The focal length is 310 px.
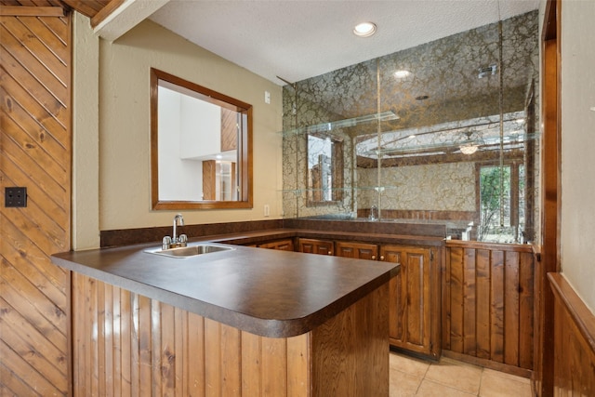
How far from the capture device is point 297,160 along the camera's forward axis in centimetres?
356

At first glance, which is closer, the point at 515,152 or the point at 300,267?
the point at 300,267

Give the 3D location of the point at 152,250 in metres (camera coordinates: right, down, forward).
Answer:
(-0.93, 0.33, 1.96)

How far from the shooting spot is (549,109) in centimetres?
166

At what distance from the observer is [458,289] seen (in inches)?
93.0

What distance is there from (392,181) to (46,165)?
2624mm

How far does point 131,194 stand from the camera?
2.25m

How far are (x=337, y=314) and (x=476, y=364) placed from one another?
1980 mm

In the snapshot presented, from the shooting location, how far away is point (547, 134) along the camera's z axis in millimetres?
1628

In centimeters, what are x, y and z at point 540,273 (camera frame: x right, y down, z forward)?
(135, 42, 170)

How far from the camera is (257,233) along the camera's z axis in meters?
2.89

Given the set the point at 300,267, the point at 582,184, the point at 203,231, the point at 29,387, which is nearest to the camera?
the point at 582,184

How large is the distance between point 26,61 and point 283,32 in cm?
174

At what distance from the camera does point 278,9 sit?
222 centimetres

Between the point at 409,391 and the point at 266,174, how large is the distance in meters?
2.37

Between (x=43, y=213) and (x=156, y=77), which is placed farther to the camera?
(x=156, y=77)

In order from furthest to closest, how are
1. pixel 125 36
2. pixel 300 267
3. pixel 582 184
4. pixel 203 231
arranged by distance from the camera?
1. pixel 203 231
2. pixel 125 36
3. pixel 300 267
4. pixel 582 184

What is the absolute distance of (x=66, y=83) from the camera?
1894 mm

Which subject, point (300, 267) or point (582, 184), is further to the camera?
point (300, 267)

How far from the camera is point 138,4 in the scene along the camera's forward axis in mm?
1753

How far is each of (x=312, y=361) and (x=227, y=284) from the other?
1.40 feet

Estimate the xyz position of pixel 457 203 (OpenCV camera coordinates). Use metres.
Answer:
(1.34, 0.04, 2.54)

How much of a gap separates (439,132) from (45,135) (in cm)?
288
